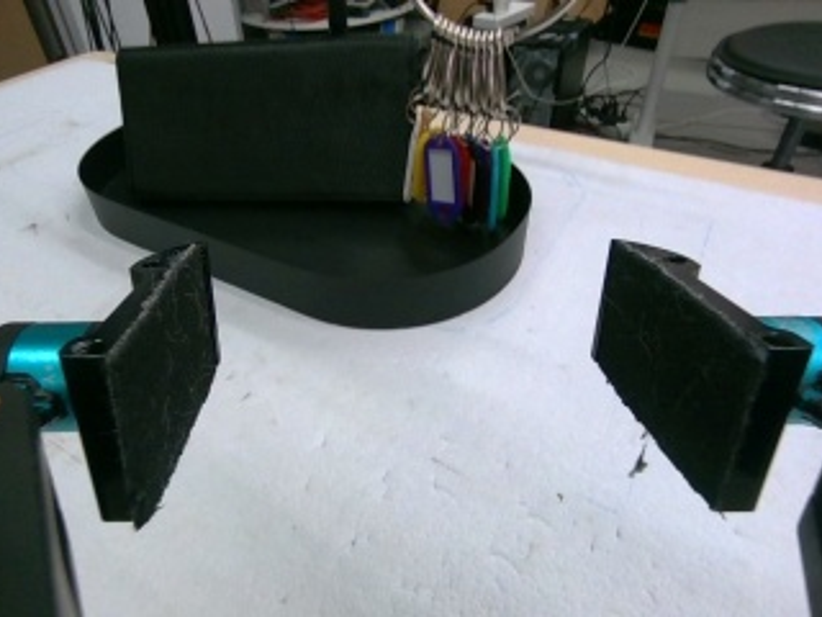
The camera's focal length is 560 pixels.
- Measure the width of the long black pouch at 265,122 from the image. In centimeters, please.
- 9.0 centimeters
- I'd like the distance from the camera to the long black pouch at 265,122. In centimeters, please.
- 33.3 centimeters
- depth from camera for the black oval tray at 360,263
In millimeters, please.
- 301 millimeters
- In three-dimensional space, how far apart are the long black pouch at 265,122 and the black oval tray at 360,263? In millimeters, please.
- 109 millimeters
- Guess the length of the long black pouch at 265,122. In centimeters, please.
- 17.8 centimeters
